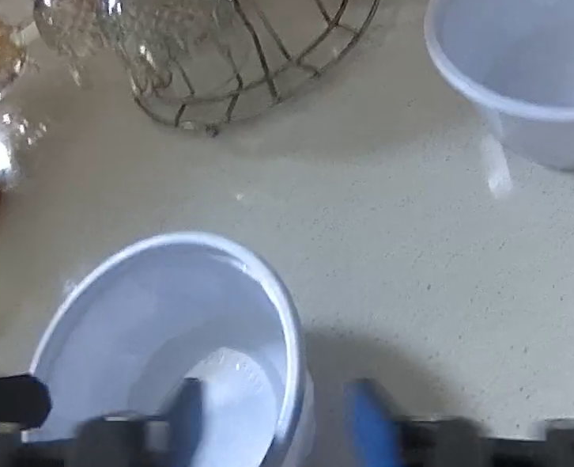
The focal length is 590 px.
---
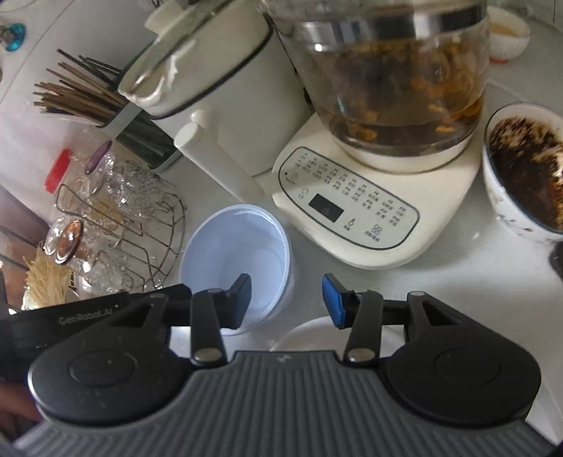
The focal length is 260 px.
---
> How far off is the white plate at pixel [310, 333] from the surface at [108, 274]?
24.3 centimeters.
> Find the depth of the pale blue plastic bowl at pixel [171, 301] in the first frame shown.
20.3 centimeters.
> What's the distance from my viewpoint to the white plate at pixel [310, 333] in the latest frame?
16.6 centimeters.
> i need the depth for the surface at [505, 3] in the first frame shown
23.9 centimeters.
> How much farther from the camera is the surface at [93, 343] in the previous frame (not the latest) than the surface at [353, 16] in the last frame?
10.1 centimeters.
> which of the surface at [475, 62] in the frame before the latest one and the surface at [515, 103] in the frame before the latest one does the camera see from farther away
The surface at [475, 62] in the frame before the latest one.
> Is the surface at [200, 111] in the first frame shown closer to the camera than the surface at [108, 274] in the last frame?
No.
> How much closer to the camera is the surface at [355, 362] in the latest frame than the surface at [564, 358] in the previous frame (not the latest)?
12.6 centimeters.
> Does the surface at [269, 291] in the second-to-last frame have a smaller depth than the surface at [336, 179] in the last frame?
Yes.
